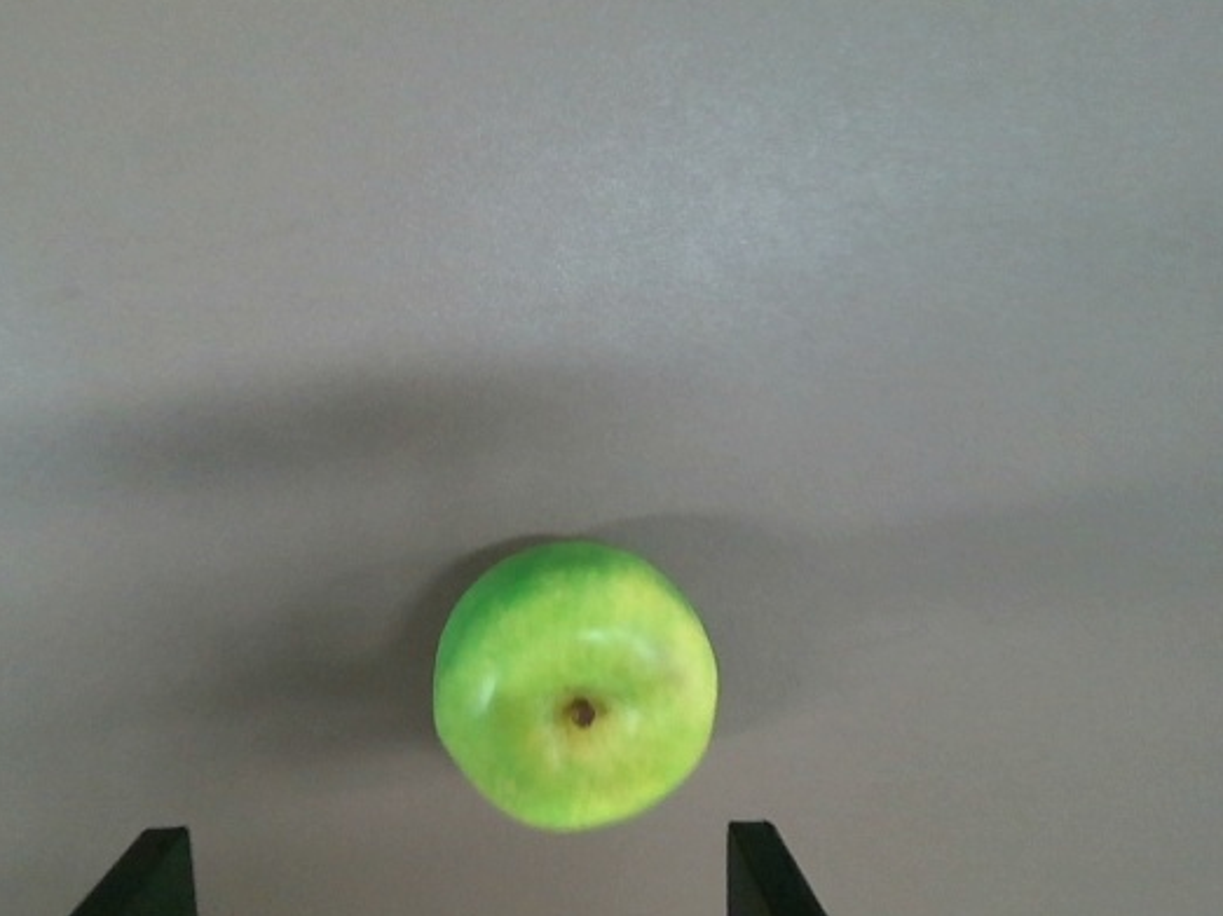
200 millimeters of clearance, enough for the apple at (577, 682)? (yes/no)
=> yes
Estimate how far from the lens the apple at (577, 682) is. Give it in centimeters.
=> 25 centimeters
